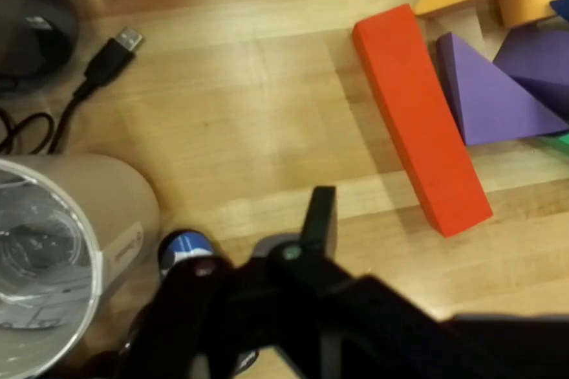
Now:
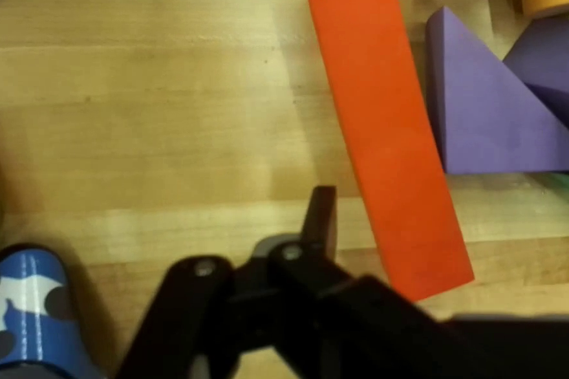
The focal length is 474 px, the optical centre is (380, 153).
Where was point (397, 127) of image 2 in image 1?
[429, 118]
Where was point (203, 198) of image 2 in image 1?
[295, 185]
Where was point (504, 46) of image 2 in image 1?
[493, 51]
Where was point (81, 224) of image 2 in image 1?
[212, 213]
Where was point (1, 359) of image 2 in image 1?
hidden
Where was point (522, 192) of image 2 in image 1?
[517, 152]
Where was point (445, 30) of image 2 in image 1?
[454, 48]
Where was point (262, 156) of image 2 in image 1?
[332, 150]
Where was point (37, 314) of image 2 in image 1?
hidden
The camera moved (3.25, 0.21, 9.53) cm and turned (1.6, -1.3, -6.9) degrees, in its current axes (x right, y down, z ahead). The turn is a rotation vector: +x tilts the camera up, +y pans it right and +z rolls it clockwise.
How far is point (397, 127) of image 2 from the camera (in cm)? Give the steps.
Same point in image 1: (429, 118)
Lens distortion: small
Without the rotation = (429, 118) rotated by (-1.6, 1.3, 6.9) degrees = (443, 138)
Shift in x = 443 - 397 = 46 px
Pixels from centre = 443 - 380 = 63 px
Depth = (focal length * move right - pixels from centre * move ahead) / shift = (474 * 3.25 - 63 * 9.53) / 46 = (1540.5 - 600.39) / 46 = 940.11 / 46 = 20.4 cm
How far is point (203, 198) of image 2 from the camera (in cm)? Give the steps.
Same point in image 1: (295, 185)
Lens distortion: small
Without the rotation = (295, 185) rotated by (-1.6, 1.3, 6.9) degrees = (302, 188)
Shift in x = 302 - 203 = 99 px
Pixels from centre = 302 - 380 = -78 px
Depth = (focal length * move right - pixels from centre * move ahead) / shift = (474 * 3.25 - (-78) * 9.53) / 99 = (1540.5 - (-743.34)) / 99 = 2283.84 / 99 = 23.1 cm
